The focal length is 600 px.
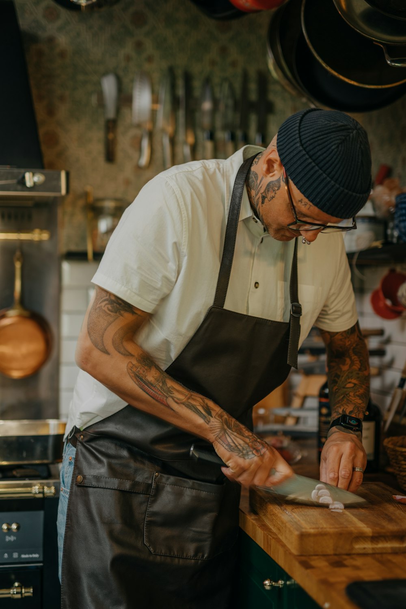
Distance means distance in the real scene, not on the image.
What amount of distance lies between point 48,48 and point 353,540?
8.56ft

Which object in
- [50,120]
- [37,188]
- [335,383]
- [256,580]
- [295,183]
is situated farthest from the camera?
[50,120]

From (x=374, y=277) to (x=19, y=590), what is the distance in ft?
6.19

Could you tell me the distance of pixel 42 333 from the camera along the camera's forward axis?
2773mm

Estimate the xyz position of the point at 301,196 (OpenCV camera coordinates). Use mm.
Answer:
(207, -226, 1260)

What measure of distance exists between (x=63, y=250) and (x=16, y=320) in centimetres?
43

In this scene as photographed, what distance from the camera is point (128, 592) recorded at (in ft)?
4.53

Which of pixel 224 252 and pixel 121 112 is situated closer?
pixel 224 252

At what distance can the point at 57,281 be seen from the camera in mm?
2828

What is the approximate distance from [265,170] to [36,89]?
1.95 meters

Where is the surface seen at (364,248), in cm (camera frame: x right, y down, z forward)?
(63, -22, 234)

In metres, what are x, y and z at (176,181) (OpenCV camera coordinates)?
(-0.06, -0.28, 1.38)

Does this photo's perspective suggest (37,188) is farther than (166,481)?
Yes

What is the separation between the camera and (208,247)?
55.2 inches

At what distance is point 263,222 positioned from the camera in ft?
4.66

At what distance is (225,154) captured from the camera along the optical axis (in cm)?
309

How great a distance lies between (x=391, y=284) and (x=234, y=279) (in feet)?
3.62

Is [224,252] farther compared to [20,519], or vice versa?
[20,519]

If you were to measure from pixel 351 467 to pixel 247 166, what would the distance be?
2.56ft

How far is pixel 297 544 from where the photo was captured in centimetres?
122

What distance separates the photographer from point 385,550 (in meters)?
1.25

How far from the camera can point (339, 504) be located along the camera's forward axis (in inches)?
54.1

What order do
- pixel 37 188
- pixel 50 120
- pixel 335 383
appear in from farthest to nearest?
pixel 50 120 > pixel 37 188 > pixel 335 383
